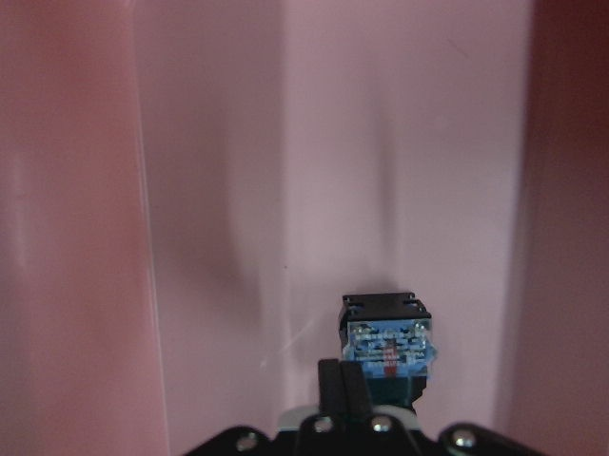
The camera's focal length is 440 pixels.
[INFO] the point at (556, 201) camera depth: 18.4 cm.
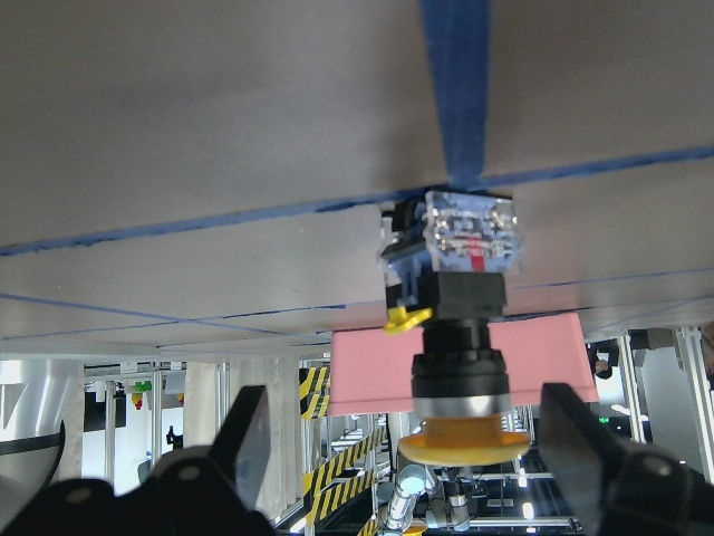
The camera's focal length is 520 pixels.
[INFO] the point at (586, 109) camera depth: 11.1 cm.
